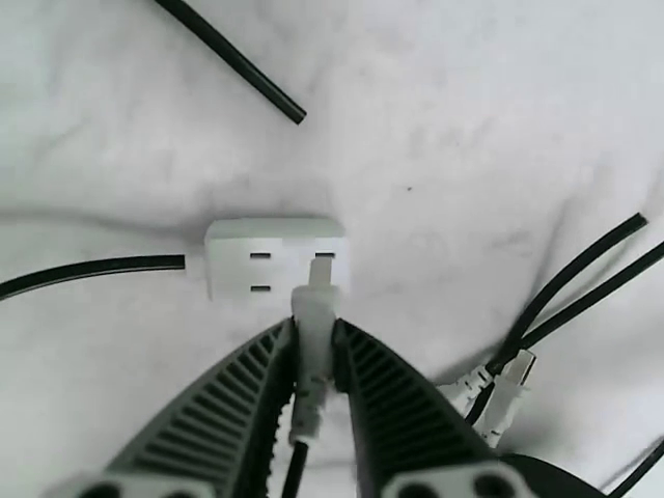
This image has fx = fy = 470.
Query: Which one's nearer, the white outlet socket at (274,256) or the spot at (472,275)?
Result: the white outlet socket at (274,256)
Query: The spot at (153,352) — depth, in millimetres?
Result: roughly 186 millimeters
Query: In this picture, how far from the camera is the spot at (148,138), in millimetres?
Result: roughly 154 millimeters
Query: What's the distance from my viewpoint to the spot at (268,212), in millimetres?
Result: roughly 169 millimeters
